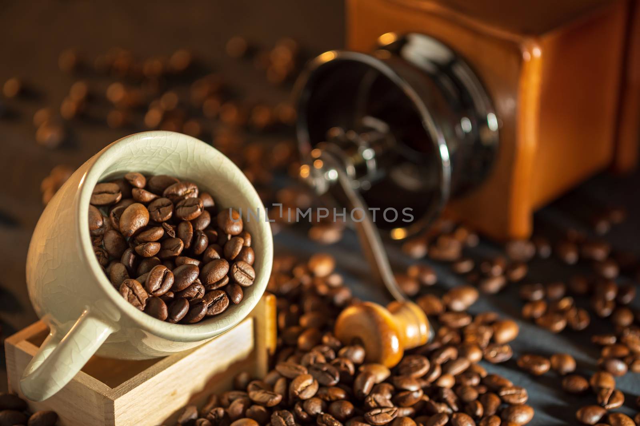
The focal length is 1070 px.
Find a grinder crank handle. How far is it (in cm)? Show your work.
Pixel: (365, 229)
Edges: (328, 151), (398, 301)
Size in the image = sqrt((398 - 328)^2 + (301 - 151)^2) = 166 px
Physical size ≈ 7.5 cm
Distance = focal length * physical size / size in the image = 1070 * 7.5 / 166 = 48.3 cm
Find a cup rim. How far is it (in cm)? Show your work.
Pixel: (109, 287)
Edges: (101, 151), (230, 327)
Size in the image = sqrt((230 - 101)^2 + (327 - 151)^2) = 218 px
Physical size ≈ 7.6 cm
Distance = focal length * physical size / size in the image = 1070 * 7.6 / 218 = 37.3 cm
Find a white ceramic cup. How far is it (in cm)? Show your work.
Pixel: (91, 288)
Edges: (22, 390), (217, 151)
Size in the image = sqrt((217 - 22)^2 + (390 - 151)^2) = 308 px
Physical size ≈ 10.9 cm
Distance = focal length * physical size / size in the image = 1070 * 10.9 / 308 = 37.9 cm
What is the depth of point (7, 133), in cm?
61.5
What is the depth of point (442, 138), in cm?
47.2
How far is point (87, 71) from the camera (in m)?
0.680
